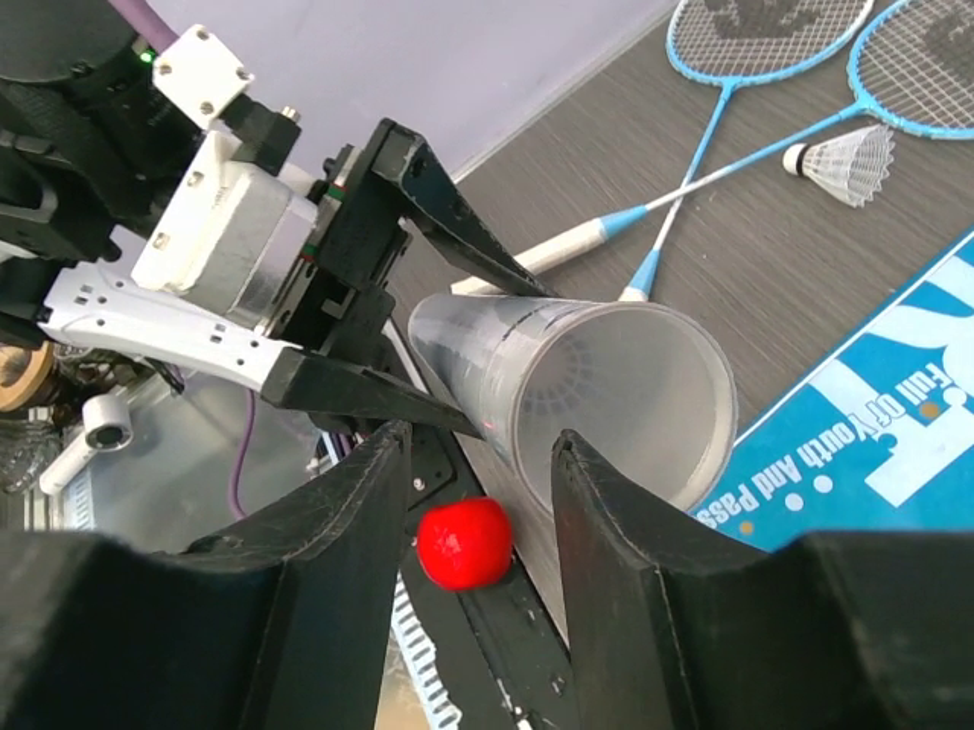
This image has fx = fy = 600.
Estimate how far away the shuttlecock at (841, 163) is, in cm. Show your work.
Actual size: about 5.6 cm
Edges: (835, 139), (852, 205)
Size in the image = sqrt((852 - 835)^2 + (205 - 139)^2) = 68 px
Depth = focal length * actual size / size in the image = 600 * 5.6 / 68 = 49.4 cm
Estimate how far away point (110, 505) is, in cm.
75.0
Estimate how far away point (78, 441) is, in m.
0.764
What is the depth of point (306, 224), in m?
0.171
